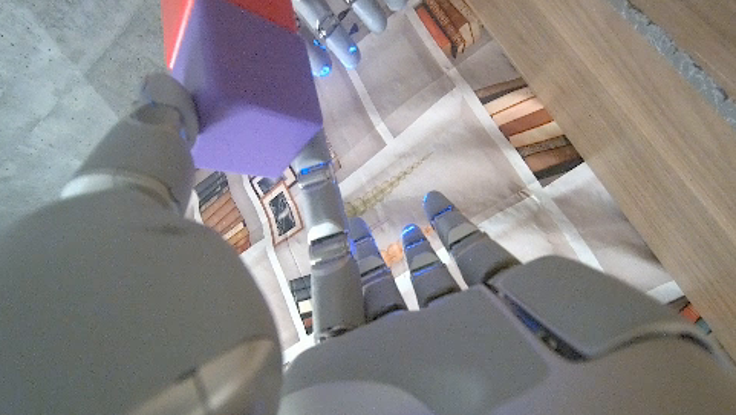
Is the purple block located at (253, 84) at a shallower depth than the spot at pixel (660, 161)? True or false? True
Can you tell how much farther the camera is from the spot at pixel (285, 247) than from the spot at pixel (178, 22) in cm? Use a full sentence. In this image, the spot at pixel (285, 247) is behind the spot at pixel (178, 22) by roughly 53.3cm.
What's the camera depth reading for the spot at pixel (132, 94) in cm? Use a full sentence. The camera sees the spot at pixel (132, 94) at a depth of 85.3cm.
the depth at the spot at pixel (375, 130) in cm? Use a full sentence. Looking through the camera, the spot at pixel (375, 130) is about 63.4cm away.
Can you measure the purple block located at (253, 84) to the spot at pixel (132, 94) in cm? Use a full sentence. Between the purple block located at (253, 84) and the spot at pixel (132, 94), the distance is 92.4cm.
